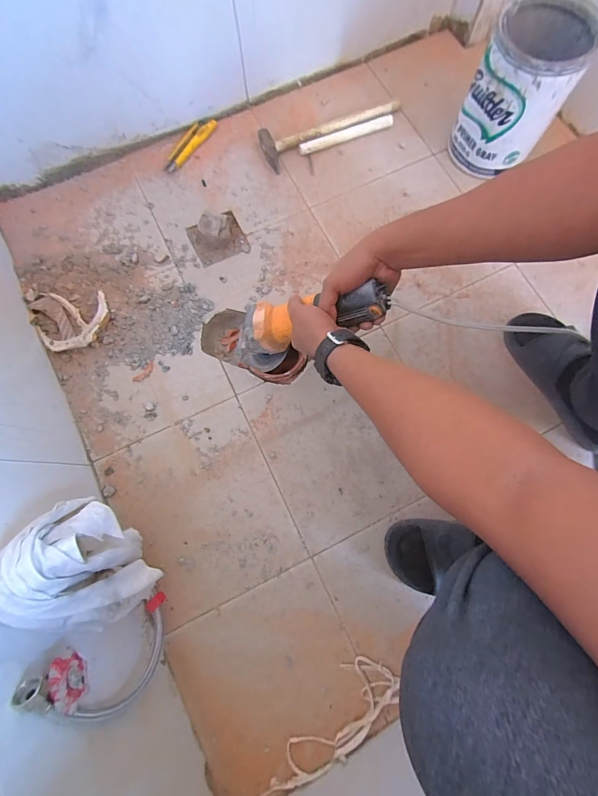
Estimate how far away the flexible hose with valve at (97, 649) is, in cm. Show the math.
Edges: (10, 705), (163, 637)
Real size ≈ 19.9 cm
Size in pixels = √((163 - 10)² + (705 - 637)²) = 167 px
Focal length ≈ 340 px
Depth = focal length · real size / size in pixels = 340 · 19.9 / 167 = 40.5 cm
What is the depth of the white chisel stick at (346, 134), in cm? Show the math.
Edges: (299, 151), (393, 119)
Real size ≈ 21.6 cm
Size in pixels = √((393 - 299)² + (151 - 119)²) = 99 px
Depth = focal length · real size / size in pixels = 340 · 21.6 / 99 = 74.2 cm
